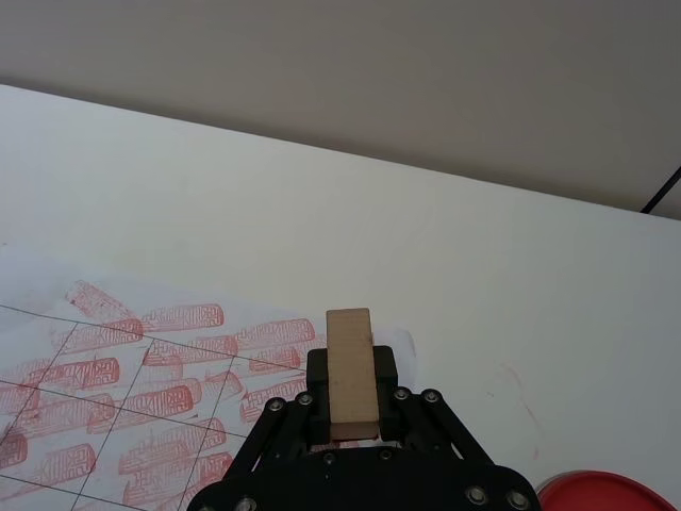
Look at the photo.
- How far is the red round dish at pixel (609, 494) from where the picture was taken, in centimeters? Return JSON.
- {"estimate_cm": 14.1}
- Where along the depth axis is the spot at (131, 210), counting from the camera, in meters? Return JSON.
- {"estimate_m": 0.208}
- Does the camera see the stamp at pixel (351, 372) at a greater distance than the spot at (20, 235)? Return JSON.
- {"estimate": false}
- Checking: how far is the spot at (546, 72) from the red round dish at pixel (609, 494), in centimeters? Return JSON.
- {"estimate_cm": 17.7}
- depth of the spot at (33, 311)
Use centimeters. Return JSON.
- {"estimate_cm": 18.5}
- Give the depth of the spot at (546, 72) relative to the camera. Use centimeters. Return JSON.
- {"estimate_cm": 19.7}
